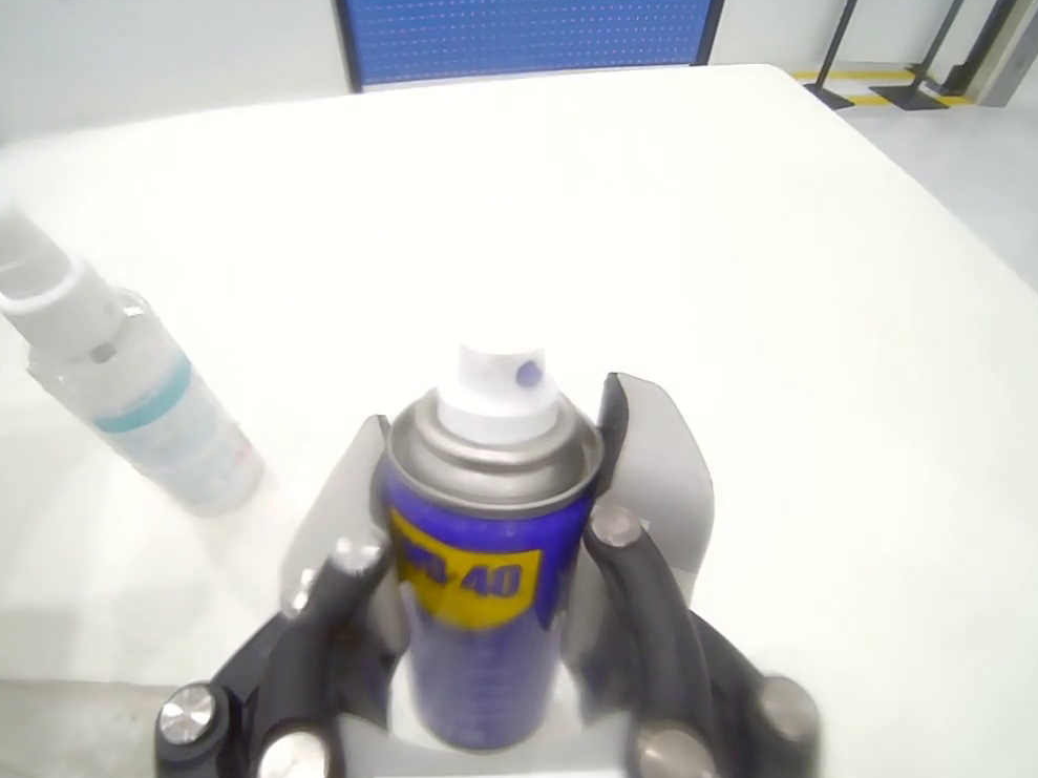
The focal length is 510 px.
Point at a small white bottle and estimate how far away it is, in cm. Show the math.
Location: (99, 350)
Opposite edges: (57, 397), (147, 307)
Apparent size = sqrt((147 - 57)^2 + (397 - 307)^2) = 127 px
Actual size: about 3.8 cm
Distance from the camera = focal length * actual size / apparent size = 510 * 3.8 / 127 = 15.3 cm
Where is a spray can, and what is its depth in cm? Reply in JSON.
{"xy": [491, 465], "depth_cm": 8.8}
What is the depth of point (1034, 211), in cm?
178.3
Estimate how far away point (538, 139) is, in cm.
39.2
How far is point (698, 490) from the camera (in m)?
0.096
